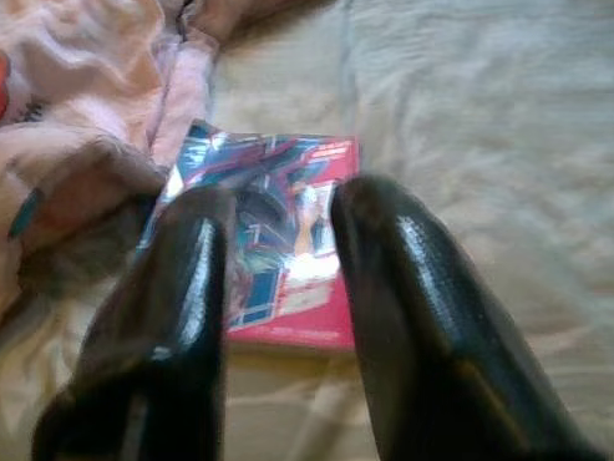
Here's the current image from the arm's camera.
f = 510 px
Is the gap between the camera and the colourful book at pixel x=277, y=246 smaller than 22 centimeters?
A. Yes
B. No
B
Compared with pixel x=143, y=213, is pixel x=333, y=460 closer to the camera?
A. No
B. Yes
B
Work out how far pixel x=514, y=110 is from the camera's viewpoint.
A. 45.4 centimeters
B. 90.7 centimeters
A
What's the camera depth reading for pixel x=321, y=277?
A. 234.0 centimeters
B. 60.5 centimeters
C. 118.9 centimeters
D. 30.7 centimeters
D
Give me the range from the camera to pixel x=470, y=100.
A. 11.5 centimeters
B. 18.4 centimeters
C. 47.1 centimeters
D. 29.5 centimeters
C
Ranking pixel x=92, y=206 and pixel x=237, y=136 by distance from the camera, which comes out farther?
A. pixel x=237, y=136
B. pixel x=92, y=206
A
